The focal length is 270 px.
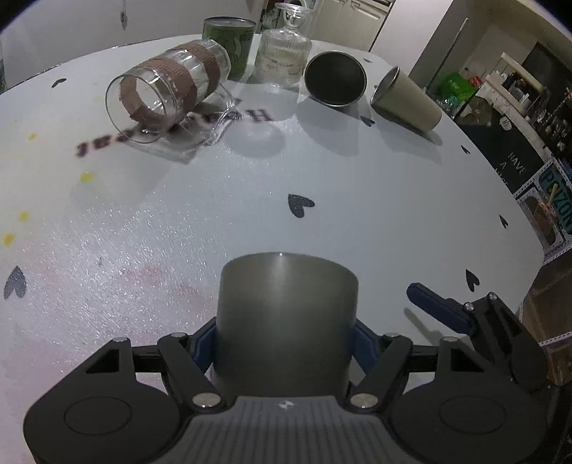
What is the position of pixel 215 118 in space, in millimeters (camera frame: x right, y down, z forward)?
(-74, -151, 247)

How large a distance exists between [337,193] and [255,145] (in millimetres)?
91

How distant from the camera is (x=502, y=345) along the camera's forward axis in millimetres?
131

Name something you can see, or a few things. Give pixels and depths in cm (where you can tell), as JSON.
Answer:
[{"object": "beige cup", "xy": [407, 99], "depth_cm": 30.9}, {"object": "green tin", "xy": [231, 43], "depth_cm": 24.9}, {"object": "dark metal cup", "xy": [335, 78], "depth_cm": 28.6}, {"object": "ribbed glass jar", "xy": [284, 53]}, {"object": "grey metal cup", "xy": [287, 314], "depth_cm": 10.2}, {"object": "round white table", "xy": [251, 199], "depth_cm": 20.9}]

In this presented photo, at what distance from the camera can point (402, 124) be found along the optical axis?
354 mm

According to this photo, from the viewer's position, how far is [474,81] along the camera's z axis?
1148mm

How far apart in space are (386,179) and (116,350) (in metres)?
0.28

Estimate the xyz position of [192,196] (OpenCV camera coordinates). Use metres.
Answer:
(-0.073, -0.050, 0.196)

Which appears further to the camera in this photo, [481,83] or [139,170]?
[481,83]

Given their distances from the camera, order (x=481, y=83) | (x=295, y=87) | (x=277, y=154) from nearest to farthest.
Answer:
(x=277, y=154)
(x=295, y=87)
(x=481, y=83)

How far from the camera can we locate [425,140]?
1.157 feet

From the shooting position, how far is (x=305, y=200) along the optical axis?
8.78 inches

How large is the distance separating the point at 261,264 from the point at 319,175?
163mm

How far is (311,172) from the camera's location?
0.24 metres

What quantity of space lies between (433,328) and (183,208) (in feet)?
0.74

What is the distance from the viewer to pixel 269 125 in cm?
26.1

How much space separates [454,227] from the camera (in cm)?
26.8

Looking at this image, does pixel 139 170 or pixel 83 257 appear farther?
pixel 139 170
